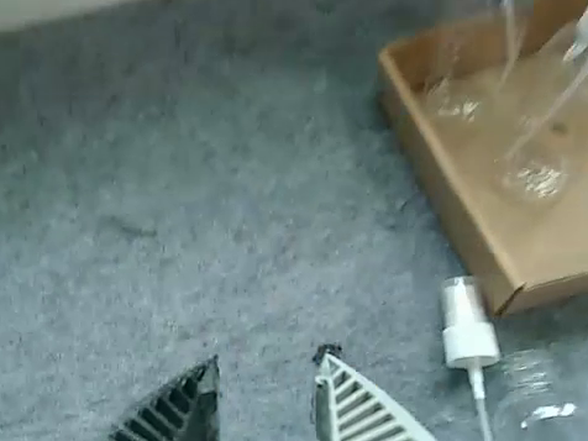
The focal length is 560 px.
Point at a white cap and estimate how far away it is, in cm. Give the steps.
Location: (468, 332)
Edge pixels: (461, 276), (474, 367)
Apparent size = sqrt((474 - 461)^2 + (367 - 276)^2) = 92 px
Physical size ≈ 4.4 cm
Depth = focal length * physical size / apparent size = 560 * 4.4 / 92 = 26.8 cm
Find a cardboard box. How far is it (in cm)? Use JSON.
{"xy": [531, 255], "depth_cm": 28.3}
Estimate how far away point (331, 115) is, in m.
0.335
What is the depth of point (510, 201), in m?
0.295
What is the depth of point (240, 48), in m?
0.367
